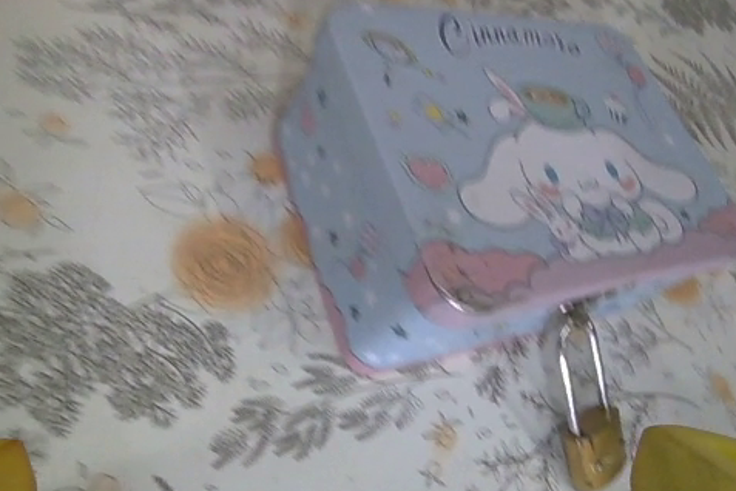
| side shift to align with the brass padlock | right 0.108 m |
